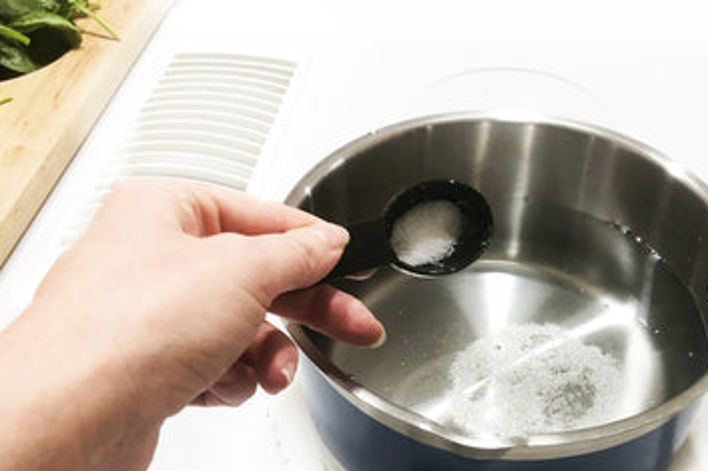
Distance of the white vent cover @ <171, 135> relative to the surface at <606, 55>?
22.8 cm
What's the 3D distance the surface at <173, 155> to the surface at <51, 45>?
11.7 cm
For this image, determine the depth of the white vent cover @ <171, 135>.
56.1 cm
